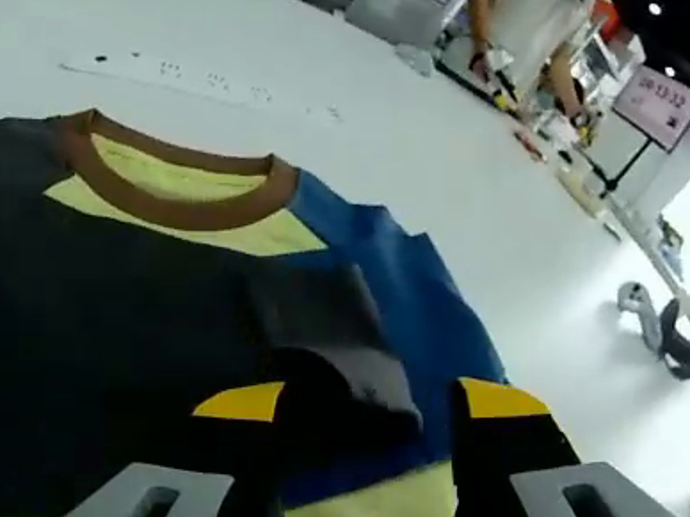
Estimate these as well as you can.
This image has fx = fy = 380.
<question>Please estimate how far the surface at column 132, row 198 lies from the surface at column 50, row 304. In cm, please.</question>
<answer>6.9 cm.</answer>
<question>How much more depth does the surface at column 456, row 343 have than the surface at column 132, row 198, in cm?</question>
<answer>4.2 cm.</answer>
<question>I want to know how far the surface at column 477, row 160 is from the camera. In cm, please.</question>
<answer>53.4 cm.</answer>
